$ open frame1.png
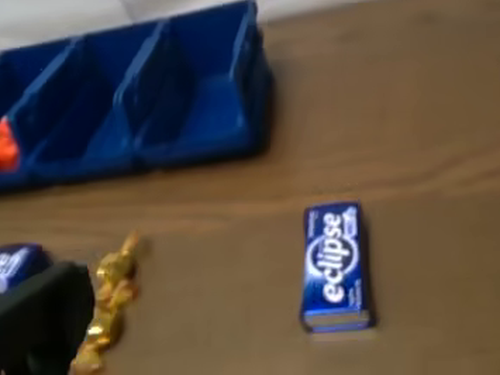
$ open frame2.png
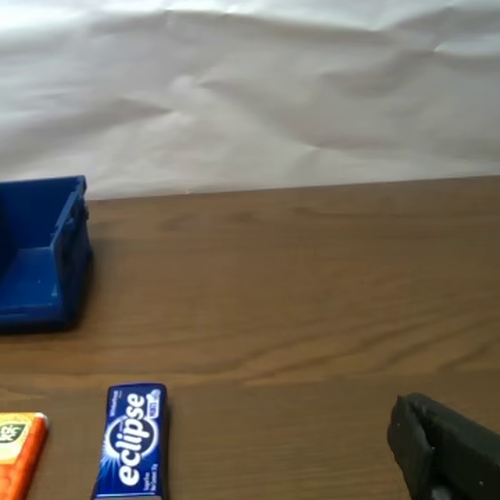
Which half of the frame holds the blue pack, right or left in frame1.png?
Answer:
right
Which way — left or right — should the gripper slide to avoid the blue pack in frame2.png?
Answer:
right
